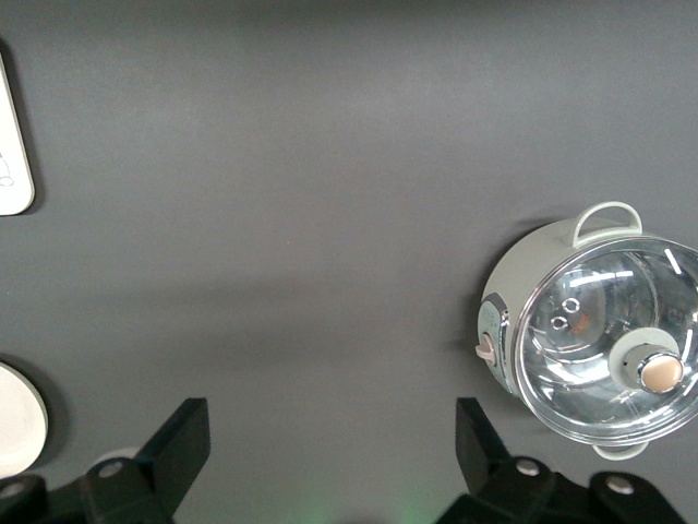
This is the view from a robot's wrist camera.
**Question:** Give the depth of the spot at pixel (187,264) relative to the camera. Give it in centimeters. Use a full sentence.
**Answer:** The spot at pixel (187,264) is at a depth of 56.5 centimeters.

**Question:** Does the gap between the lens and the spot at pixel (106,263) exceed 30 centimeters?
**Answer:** Yes.

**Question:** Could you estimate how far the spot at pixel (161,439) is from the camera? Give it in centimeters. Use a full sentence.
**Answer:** Seen from the camera, the spot at pixel (161,439) lies at a depth of 12.2 centimeters.

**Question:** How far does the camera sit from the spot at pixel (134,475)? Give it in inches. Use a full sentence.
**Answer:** The z-distance from the camera to the spot at pixel (134,475) is 4.2 inches.

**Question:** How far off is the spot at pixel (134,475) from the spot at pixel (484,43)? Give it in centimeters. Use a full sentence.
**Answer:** From the spot at pixel (484,43) to the spot at pixel (134,475) it is 55.1 centimeters.

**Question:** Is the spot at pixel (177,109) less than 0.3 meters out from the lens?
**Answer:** No.

